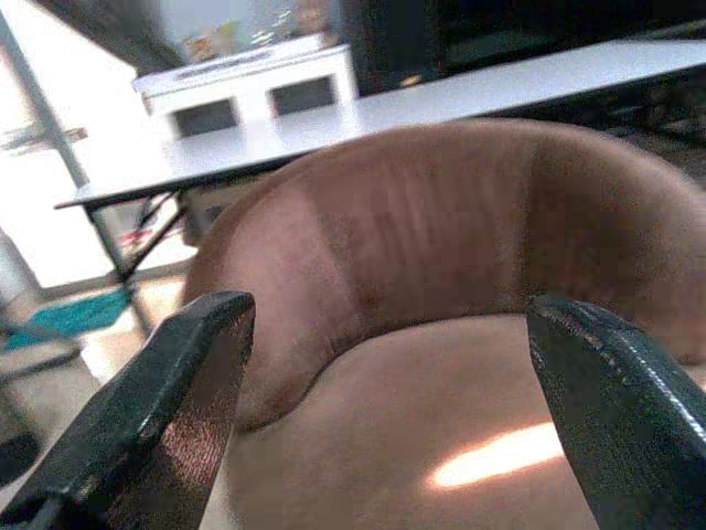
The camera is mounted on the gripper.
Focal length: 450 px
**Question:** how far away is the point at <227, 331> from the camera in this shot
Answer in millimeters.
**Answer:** Around 83 mm

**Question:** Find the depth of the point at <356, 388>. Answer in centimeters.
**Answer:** Around 75.7 cm

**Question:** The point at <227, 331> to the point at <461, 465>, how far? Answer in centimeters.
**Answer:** Around 57.0 cm

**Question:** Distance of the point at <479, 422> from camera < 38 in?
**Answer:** Yes

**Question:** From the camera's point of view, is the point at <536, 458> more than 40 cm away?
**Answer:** Yes

